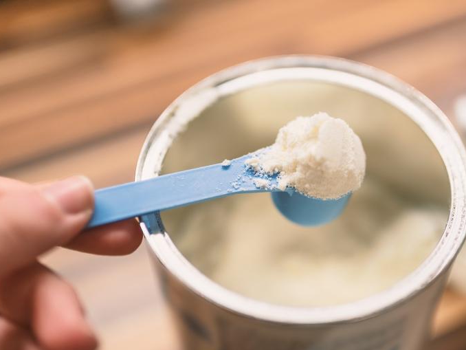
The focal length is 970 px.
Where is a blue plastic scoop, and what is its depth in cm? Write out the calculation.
Location: (208, 191)
Opposite edges: (95, 193), (348, 195)
Apparent size = sqrt((348 - 95)**2 + (195 - 193)**2) = 253 px
Actual size ~ 8.8 cm
Depth = focal length * actual size / apparent size = 970 * 8.8 / 253 = 33.7 cm
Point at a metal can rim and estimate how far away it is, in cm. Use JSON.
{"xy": [344, 311], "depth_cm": 31.9}
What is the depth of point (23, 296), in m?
0.378
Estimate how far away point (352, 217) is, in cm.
44.7
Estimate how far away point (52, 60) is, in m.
0.607
